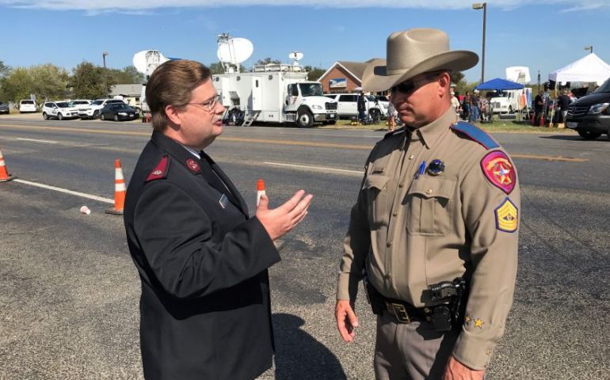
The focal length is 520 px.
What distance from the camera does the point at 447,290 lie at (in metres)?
1.91

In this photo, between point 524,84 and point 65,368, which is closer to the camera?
point 65,368

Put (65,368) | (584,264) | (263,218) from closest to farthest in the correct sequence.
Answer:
1. (263,218)
2. (65,368)
3. (584,264)

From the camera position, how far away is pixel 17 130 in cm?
2858

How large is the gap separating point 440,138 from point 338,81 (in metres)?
69.0

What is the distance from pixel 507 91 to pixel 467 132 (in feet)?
112

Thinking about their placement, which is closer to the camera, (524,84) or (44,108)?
(524,84)

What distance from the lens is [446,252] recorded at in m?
1.94

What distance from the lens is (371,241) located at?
222cm

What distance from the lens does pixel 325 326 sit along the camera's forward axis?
3.96 metres

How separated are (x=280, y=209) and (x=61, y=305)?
352 centimetres

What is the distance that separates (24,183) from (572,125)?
1565cm

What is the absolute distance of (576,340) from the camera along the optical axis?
356 cm

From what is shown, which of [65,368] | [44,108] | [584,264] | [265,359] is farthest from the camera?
[44,108]

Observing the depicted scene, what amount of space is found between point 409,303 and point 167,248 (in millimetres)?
939

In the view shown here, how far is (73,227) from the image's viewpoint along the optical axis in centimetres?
714

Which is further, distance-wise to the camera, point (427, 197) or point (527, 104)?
point (527, 104)

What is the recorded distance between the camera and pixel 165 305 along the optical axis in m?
1.92

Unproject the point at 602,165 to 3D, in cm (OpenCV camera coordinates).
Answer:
(631, -53, 1094)

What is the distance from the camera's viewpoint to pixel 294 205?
192cm

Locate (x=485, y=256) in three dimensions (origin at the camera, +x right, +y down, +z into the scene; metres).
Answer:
(0.63, 0.23, 1.81)

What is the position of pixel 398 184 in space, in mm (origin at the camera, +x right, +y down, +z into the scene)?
(378, -24, 2076)

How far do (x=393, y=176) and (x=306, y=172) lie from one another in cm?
881
